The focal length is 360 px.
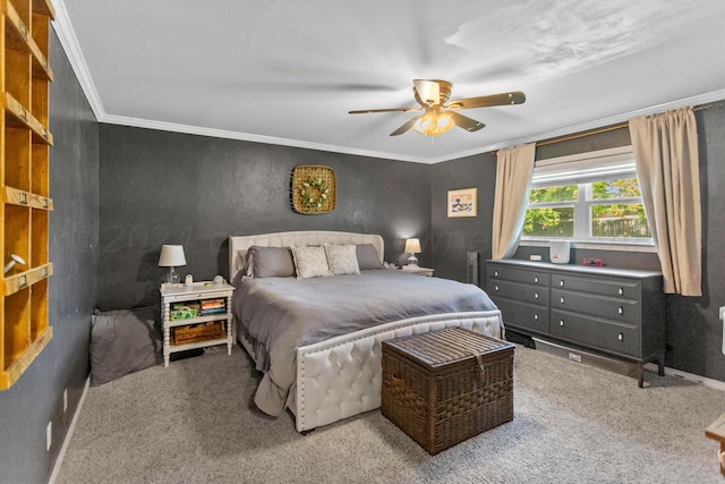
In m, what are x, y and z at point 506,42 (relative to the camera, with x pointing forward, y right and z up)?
(2.14, 0.87, 1.20)

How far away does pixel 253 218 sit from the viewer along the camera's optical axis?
173 inches

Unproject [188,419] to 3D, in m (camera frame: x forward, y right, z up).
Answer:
(2.38, -1.16, -1.18)

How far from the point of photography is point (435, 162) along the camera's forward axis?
18.9 feet

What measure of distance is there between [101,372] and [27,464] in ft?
5.57

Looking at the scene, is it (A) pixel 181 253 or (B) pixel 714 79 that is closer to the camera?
(B) pixel 714 79

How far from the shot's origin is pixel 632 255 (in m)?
3.50

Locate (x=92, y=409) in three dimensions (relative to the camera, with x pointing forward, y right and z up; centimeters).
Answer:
(247, -187, -116)

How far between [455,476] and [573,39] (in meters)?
2.56

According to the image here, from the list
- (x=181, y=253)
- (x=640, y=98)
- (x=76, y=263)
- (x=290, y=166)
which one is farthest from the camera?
(x=290, y=166)

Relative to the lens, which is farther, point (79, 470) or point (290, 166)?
point (290, 166)

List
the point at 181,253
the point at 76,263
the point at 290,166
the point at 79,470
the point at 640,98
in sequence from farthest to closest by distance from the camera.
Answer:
the point at 290,166 > the point at 181,253 > the point at 640,98 > the point at 76,263 > the point at 79,470

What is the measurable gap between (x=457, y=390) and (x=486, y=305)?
1.22 metres

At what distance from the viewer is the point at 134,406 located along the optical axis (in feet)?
8.34

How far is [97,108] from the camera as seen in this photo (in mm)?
3262

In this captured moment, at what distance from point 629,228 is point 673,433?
79.8 inches

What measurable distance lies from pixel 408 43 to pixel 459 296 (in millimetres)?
1971

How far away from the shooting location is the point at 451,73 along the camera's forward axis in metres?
2.54

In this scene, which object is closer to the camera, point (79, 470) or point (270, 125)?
point (79, 470)

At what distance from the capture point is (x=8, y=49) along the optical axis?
1.13 meters

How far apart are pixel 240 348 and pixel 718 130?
4.72 m

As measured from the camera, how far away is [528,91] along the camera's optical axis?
290cm

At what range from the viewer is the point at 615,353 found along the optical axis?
3121 millimetres
